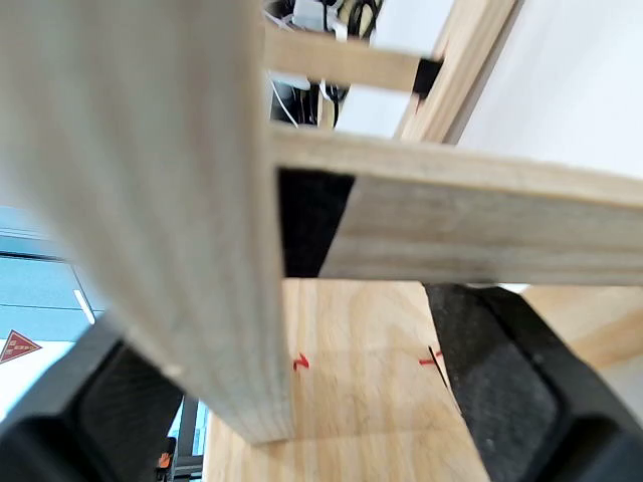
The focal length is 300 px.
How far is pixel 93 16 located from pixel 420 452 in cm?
14.8

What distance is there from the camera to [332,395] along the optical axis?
0.132 metres

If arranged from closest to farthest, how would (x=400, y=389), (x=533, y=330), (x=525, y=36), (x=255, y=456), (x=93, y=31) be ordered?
(x=93, y=31) → (x=533, y=330) → (x=255, y=456) → (x=400, y=389) → (x=525, y=36)

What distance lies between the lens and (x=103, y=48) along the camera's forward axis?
2.7cm

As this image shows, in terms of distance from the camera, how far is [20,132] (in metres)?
0.029

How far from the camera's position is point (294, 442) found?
115 mm

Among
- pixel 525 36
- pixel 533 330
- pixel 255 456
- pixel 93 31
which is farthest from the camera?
pixel 525 36

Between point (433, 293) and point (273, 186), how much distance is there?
0.067 metres

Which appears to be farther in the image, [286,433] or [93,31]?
[286,433]

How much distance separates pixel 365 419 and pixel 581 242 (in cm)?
10.3

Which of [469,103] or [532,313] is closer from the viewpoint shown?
[532,313]

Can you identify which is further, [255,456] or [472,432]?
[255,456]

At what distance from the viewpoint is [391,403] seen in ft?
0.438

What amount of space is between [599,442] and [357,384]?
0.325ft

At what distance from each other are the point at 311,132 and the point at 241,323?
3.4cm

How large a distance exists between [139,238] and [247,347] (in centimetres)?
3.1

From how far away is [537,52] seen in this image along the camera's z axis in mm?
162

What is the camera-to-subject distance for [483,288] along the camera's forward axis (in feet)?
0.231

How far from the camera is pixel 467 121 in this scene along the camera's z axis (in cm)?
20.6

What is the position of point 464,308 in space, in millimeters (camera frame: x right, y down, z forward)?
(35, 12, 74)

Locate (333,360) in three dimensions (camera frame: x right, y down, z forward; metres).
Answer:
(0.006, 0.048, 0.143)

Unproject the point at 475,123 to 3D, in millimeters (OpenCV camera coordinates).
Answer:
(100, -88, 198)

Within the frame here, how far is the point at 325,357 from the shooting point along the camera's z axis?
0.144 metres
